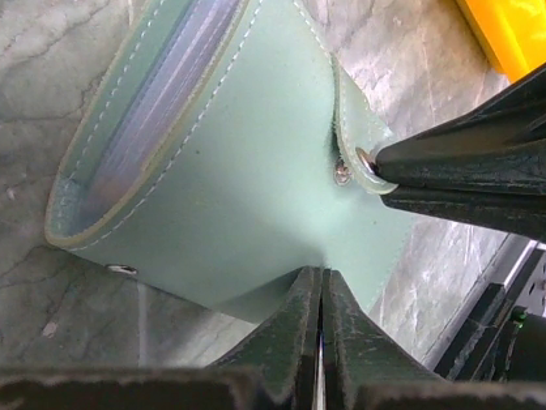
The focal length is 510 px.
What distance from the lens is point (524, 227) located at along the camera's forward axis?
0.362ft

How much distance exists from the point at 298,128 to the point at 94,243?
2.14 inches

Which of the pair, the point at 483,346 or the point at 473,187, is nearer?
the point at 473,187

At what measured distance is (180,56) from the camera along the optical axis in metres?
0.13

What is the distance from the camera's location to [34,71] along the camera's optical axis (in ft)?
0.36

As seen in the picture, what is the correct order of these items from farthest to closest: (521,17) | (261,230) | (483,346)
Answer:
1. (483,346)
2. (521,17)
3. (261,230)

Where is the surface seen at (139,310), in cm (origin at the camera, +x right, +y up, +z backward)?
(-3.4, -2.7, -13.6)

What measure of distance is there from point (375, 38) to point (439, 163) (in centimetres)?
9.7

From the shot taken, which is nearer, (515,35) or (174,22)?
(174,22)

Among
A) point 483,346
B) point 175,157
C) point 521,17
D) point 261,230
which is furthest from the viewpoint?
point 483,346

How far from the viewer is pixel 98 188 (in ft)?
0.39

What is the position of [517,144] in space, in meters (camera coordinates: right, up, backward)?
(0.056, 0.014, -0.113)

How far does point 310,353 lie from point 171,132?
0.05 metres

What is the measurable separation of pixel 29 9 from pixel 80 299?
0.06 meters

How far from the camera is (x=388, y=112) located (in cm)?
21.4

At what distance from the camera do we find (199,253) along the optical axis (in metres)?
0.12

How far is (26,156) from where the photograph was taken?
111mm

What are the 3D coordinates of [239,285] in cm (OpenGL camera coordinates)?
(-0.8, -2.1, -13.3)

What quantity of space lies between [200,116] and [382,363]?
0.06m

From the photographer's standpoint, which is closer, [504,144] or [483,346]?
[504,144]

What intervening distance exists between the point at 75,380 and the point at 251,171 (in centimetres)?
9.0

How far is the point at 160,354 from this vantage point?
0.14 meters

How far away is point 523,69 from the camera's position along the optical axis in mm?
240
